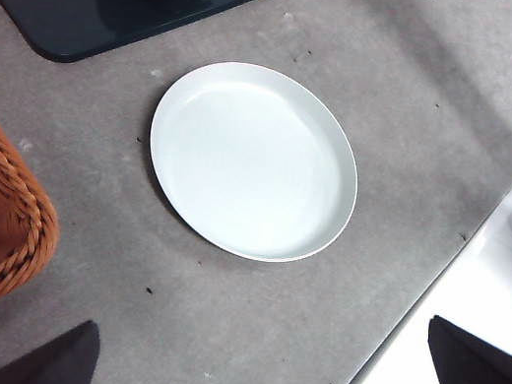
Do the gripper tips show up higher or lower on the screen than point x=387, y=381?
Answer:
higher
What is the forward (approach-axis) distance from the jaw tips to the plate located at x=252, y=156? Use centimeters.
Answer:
28.3 centimeters
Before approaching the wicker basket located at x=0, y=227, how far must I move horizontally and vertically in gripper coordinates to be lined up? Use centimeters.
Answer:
left 15.8 centimeters; down 2.5 centimeters
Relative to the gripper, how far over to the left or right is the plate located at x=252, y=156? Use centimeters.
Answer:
left 1.2 centimeters
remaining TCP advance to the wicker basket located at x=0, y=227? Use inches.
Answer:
5.7 inches
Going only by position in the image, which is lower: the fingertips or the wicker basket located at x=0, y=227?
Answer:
the fingertips
